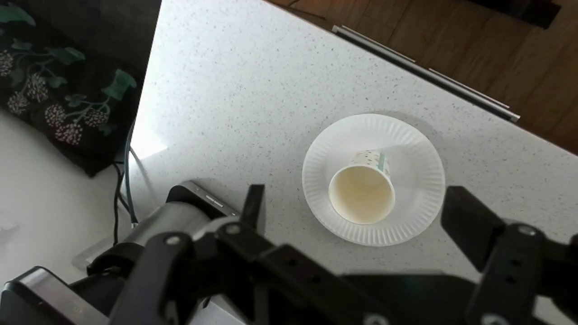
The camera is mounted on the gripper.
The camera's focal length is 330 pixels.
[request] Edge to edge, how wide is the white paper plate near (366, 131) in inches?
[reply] Maybe 8.7 in.
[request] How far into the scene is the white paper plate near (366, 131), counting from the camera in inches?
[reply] About 20.3 in.
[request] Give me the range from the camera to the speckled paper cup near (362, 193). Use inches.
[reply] Approximately 19.0 in.
